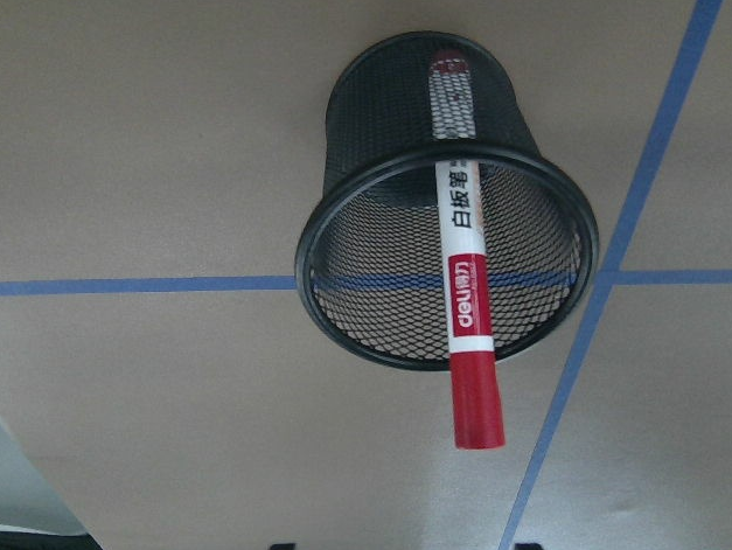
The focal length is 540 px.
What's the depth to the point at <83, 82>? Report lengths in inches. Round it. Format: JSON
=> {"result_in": 9}
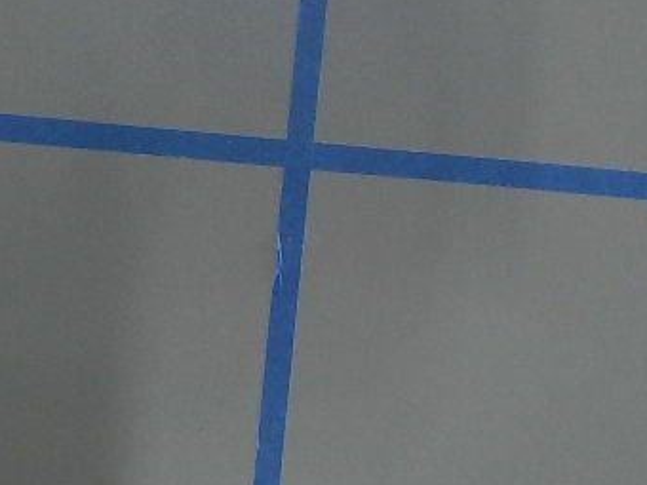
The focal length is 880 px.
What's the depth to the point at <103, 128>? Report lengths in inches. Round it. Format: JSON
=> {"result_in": 13}
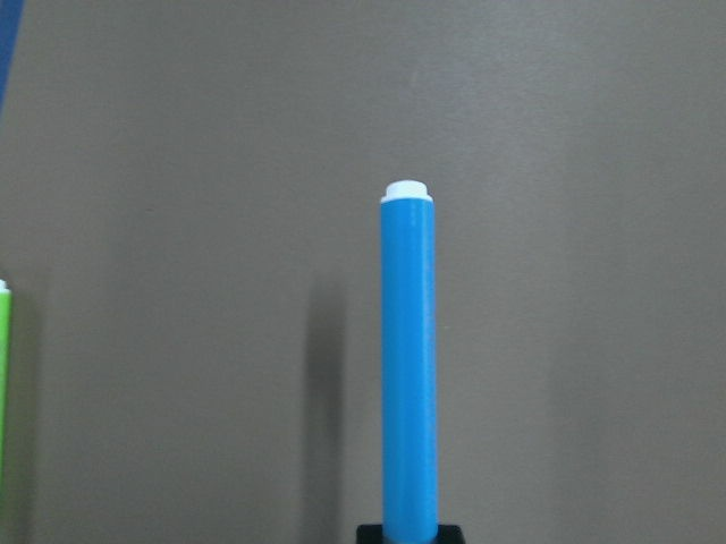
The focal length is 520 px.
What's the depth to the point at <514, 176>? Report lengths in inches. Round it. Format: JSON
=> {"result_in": 9}
